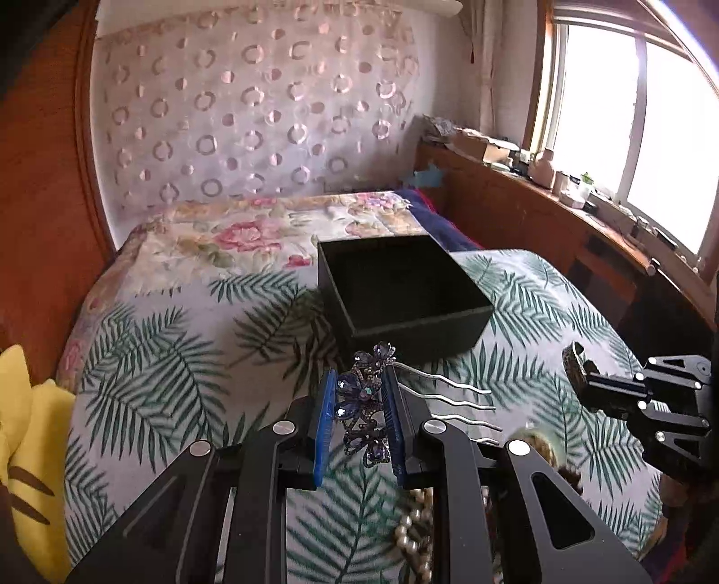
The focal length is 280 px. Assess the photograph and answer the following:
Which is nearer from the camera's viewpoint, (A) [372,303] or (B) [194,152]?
(A) [372,303]

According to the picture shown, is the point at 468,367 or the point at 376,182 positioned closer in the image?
the point at 468,367

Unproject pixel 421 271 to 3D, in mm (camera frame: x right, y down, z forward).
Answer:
(70, -38, 302)

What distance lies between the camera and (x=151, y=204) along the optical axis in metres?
1.461

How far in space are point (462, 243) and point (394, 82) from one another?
1456 mm

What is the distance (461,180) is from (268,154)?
51.76 inches

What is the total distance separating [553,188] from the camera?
1.191 metres

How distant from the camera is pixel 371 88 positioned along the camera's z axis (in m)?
1.501

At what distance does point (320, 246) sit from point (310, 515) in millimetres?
227

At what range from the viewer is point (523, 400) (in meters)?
0.207

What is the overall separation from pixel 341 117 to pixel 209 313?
189.4 cm

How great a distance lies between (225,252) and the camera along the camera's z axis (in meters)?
0.844

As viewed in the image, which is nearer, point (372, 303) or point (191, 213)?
point (372, 303)

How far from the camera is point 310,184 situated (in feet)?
6.164

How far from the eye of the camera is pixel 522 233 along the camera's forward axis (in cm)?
127.9

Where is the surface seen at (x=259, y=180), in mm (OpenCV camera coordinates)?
(-702, -879, 1718)

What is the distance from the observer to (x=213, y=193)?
1635 millimetres
